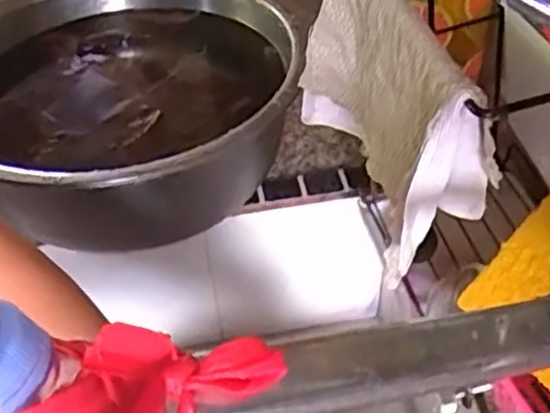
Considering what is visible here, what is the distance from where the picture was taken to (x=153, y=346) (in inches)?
8.22

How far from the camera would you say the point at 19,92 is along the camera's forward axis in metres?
0.65

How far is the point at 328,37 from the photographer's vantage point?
458mm

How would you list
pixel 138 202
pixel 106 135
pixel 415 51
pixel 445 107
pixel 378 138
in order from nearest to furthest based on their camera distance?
pixel 445 107, pixel 415 51, pixel 378 138, pixel 138 202, pixel 106 135

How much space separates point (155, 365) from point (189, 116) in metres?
0.46

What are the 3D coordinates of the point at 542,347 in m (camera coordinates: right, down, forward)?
(0.099, 0.052, 0.264)

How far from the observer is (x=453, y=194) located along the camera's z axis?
1.227 ft

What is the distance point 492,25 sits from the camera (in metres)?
0.54

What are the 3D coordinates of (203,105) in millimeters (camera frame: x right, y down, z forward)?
(-67, -95, 664)

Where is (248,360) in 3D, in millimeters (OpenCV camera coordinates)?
(-8, 46, 214)

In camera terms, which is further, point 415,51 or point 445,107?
point 415,51

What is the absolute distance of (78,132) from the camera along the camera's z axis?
24.68 inches

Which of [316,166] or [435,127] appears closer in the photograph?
[435,127]

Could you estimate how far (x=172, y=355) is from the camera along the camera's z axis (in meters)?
0.21

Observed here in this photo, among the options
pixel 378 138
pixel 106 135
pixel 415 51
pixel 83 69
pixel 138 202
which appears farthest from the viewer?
pixel 83 69

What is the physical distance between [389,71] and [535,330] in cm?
17.9

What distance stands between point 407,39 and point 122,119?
13.81 inches

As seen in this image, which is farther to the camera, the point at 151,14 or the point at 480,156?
the point at 151,14

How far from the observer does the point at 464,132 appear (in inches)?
13.09

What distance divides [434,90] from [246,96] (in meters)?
0.35

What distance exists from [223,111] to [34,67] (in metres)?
0.19

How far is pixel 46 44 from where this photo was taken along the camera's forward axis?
701 mm

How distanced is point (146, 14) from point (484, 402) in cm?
49.8
